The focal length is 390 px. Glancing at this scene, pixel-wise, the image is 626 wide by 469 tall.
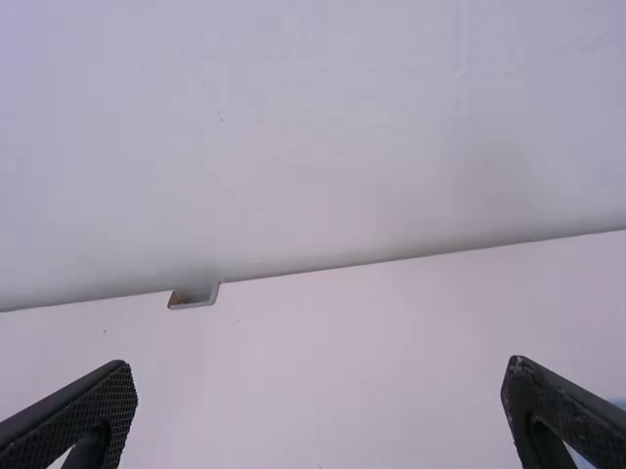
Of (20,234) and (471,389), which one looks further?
(20,234)

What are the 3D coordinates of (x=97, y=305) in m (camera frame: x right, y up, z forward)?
(-0.288, -0.088, 0.505)

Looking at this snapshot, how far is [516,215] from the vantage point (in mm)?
409

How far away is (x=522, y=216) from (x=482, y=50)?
18.9cm

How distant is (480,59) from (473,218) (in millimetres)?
169

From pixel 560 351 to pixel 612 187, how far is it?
0.181 m

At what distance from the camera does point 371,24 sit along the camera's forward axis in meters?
0.293

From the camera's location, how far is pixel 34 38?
1.031ft

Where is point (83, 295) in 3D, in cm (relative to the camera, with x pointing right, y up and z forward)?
(-32.9, -8.1, 54.3)

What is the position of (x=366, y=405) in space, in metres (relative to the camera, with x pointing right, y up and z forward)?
(0.045, -0.145, 0.332)

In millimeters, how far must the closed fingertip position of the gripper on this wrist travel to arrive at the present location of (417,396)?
268

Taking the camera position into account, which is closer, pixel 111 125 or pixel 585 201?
pixel 111 125

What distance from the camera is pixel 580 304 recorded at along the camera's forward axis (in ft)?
1.146

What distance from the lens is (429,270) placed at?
0.418m

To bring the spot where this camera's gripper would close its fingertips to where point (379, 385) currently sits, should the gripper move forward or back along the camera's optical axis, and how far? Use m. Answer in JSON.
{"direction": "forward", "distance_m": 0.247}

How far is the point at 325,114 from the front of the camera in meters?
0.344

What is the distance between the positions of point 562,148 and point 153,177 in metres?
0.403

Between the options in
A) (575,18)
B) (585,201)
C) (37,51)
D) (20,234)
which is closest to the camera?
(575,18)

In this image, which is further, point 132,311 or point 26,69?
point 132,311

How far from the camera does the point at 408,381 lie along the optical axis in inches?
13.31

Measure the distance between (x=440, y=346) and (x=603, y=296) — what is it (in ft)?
0.514

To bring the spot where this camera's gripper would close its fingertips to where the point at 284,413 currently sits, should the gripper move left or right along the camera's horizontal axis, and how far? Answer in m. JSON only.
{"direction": "left", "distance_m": 0.028}

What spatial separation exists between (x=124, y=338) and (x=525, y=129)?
0.481 m

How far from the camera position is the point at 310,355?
37.9 centimetres

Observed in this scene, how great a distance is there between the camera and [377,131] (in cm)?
35.2

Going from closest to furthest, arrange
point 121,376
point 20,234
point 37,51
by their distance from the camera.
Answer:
point 121,376 < point 37,51 < point 20,234

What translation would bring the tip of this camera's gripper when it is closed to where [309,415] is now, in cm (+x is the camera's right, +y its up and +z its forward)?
(-0.5, -12.1, 24.3)
